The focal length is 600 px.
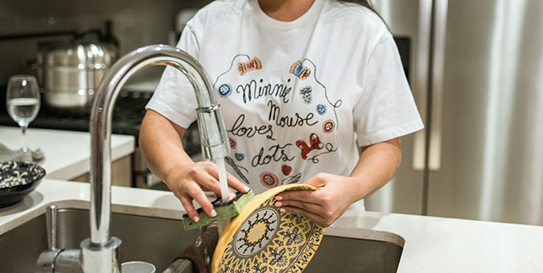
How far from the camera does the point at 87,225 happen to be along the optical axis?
3.93ft

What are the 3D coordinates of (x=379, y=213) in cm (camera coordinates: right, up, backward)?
(21, -15, -115)

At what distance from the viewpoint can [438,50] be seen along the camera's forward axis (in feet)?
7.34

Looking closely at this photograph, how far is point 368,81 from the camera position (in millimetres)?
1148

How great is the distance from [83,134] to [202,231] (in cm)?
96

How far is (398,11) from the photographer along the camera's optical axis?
225 cm

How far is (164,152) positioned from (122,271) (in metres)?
0.21

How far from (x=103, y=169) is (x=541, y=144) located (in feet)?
6.65

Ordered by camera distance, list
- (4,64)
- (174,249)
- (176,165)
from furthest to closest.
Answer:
(4,64), (174,249), (176,165)

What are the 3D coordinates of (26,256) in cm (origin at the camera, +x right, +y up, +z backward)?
(-46, -22, -113)

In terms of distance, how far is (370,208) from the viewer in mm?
2416

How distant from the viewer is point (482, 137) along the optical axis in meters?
2.27

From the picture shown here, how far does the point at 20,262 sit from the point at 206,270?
404mm

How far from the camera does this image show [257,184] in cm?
126

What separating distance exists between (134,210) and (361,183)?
457 mm

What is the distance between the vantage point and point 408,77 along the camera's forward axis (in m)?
2.29

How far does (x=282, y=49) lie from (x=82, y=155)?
707mm

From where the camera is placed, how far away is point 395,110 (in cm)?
112

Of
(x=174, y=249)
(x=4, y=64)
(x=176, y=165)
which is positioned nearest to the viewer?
(x=176, y=165)

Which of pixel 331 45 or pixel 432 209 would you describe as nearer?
pixel 331 45

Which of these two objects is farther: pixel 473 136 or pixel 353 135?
pixel 473 136

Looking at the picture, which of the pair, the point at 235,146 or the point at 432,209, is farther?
the point at 432,209

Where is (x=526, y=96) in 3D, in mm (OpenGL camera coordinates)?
(961, 151, -2218)
